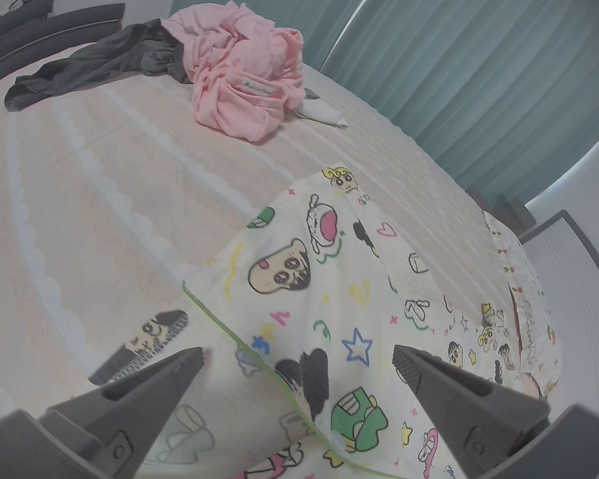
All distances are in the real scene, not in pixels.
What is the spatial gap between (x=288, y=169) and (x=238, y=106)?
10.1cm

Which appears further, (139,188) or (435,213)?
(435,213)

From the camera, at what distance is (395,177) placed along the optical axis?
1.283 ft

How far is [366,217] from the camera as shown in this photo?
0.719ft

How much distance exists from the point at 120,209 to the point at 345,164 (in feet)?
0.973

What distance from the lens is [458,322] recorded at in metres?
0.213

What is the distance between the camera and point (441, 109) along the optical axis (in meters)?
0.927

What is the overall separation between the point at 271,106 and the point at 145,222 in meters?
0.214

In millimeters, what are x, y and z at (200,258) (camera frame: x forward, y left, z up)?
(129, 68, -13)

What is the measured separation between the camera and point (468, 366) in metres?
0.182

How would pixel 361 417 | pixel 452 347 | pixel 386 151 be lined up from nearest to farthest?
pixel 361 417 < pixel 452 347 < pixel 386 151

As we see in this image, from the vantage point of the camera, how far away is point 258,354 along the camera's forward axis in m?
0.100

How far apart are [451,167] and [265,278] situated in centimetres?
151.0

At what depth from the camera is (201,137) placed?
203 mm

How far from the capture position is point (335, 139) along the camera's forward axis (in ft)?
1.170

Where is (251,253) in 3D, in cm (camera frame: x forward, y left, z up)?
(14.0, 3.4, -1.0)

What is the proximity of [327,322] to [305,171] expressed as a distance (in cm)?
18.0

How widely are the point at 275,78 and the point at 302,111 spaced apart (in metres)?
0.096

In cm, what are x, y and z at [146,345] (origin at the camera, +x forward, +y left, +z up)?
(8.6, 8.5, -5.8)

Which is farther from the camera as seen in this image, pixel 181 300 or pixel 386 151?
pixel 386 151

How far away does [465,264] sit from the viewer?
344 mm

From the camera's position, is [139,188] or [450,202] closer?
[139,188]

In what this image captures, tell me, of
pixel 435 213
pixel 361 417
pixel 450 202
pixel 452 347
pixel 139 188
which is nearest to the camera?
pixel 361 417
